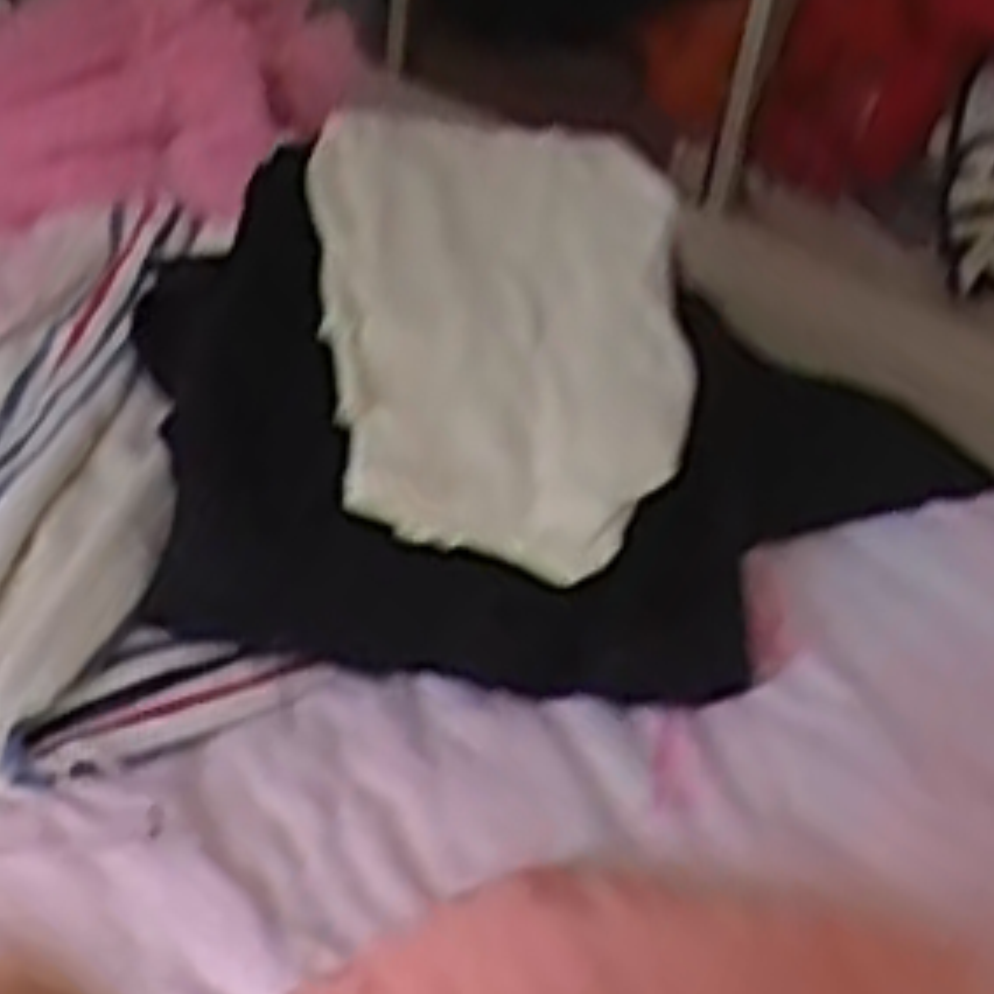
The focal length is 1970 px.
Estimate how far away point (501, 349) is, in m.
1.027
